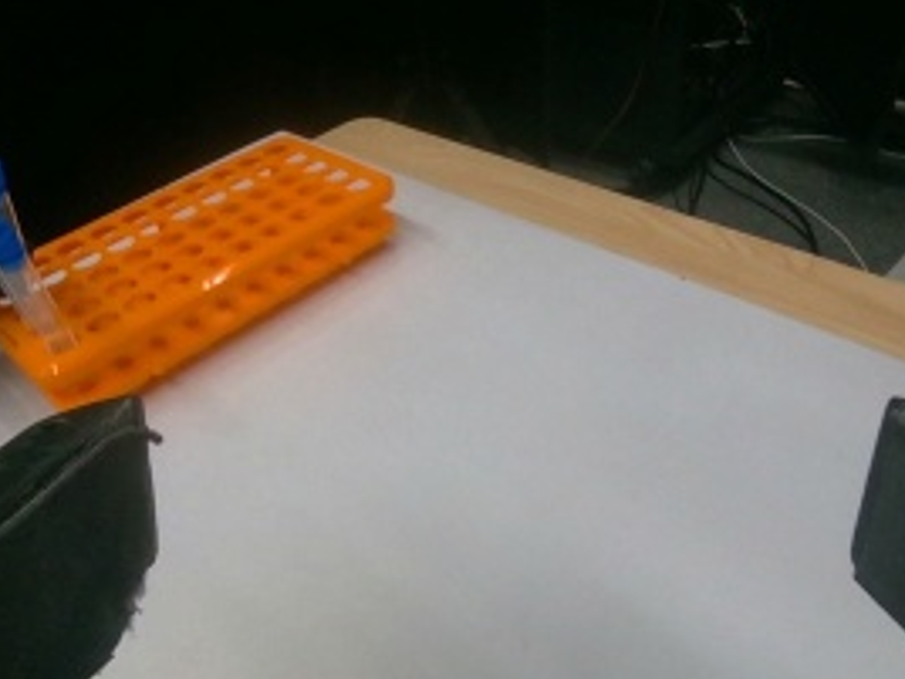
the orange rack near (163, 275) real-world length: 239 millimetres
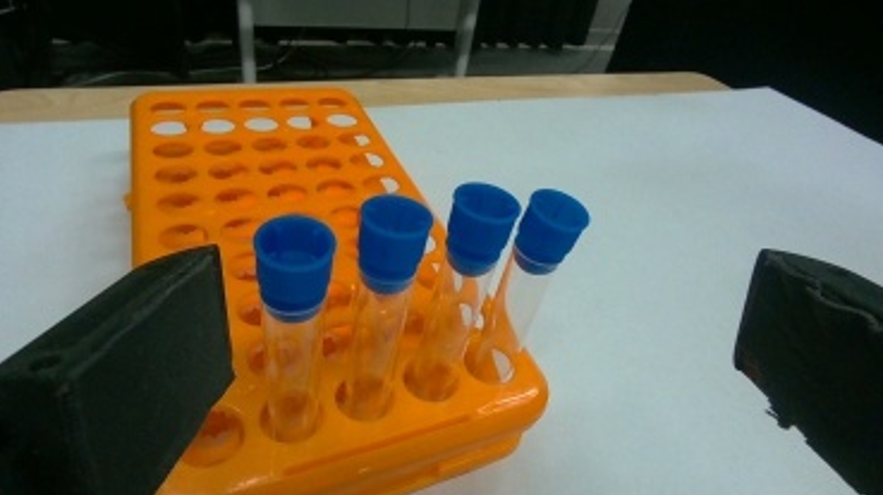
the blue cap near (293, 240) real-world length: 22 millimetres
